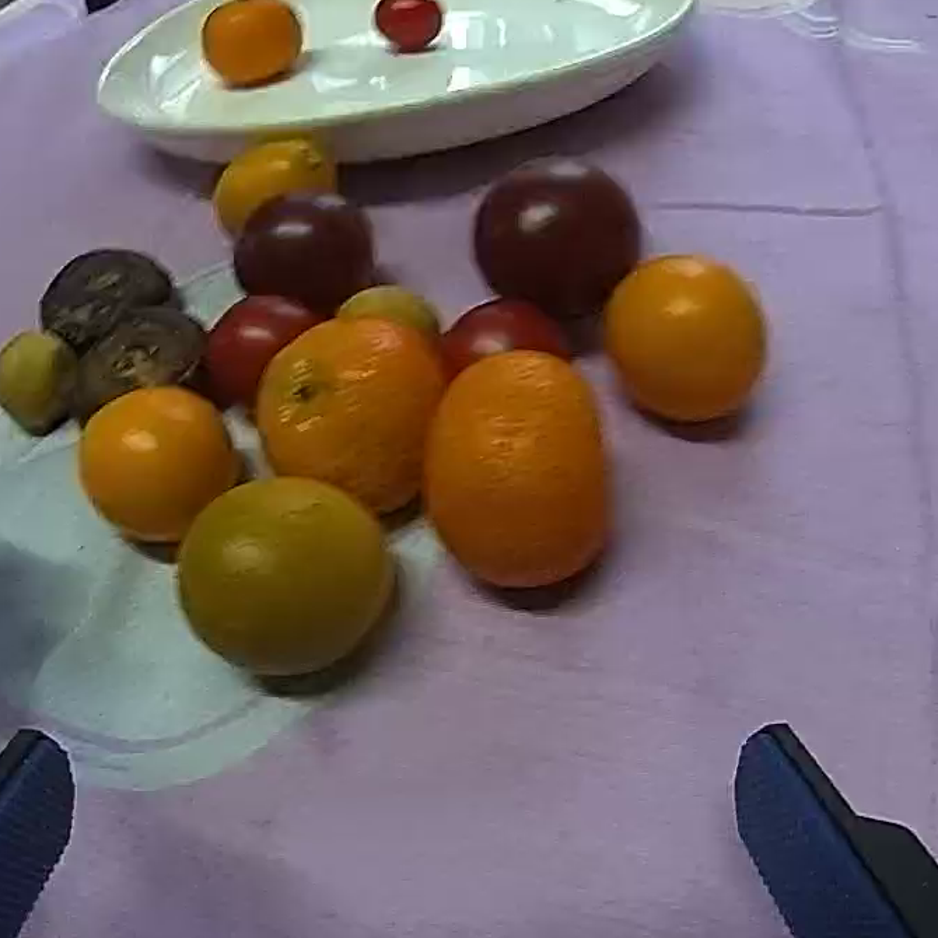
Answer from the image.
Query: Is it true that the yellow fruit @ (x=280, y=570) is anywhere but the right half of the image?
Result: yes
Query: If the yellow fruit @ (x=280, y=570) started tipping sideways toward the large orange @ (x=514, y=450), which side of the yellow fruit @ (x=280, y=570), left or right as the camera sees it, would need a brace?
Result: right
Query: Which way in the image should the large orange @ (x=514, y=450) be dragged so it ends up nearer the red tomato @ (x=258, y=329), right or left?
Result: left
